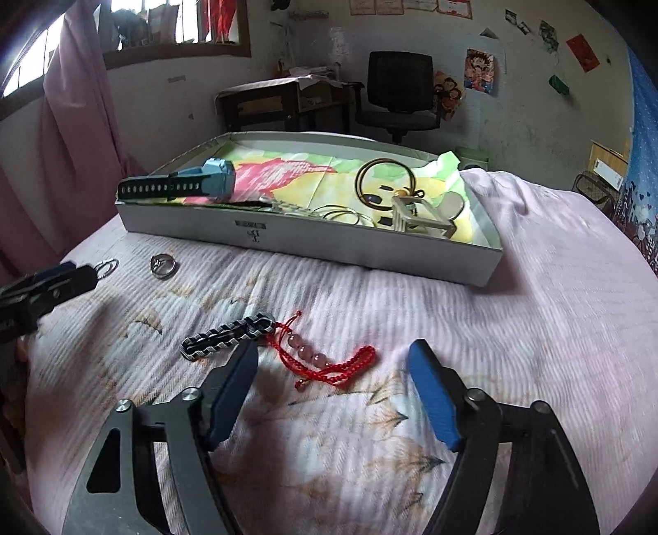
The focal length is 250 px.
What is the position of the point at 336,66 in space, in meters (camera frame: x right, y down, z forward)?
(0.039, -1.554, 1.382)

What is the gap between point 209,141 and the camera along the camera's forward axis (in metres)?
0.316

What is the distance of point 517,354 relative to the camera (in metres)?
0.121

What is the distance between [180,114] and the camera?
0.699 meters

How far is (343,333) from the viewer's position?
13.5cm

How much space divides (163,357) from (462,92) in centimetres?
224.6

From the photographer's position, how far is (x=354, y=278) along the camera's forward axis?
16.8 centimetres

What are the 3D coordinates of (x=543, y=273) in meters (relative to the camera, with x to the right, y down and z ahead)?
(0.210, -0.004, 0.184)

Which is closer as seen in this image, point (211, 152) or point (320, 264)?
point (320, 264)

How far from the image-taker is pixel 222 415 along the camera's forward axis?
67mm

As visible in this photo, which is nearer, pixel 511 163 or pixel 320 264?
pixel 320 264

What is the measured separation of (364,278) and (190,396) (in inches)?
5.07

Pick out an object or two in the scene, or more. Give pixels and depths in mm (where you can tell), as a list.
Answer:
- dark hoop (384,181)
- small clear stand (423,222)
- black-and-white braided bracelet (228,336)
- red cord bracelet (316,359)
- silver ring (163,265)
- box (329,243): 168 mm

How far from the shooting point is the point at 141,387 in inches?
3.58

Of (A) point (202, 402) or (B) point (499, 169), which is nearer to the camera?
(A) point (202, 402)

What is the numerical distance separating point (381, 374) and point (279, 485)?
7.0cm

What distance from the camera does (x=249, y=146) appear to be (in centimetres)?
36.0

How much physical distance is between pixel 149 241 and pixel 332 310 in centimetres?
17.8
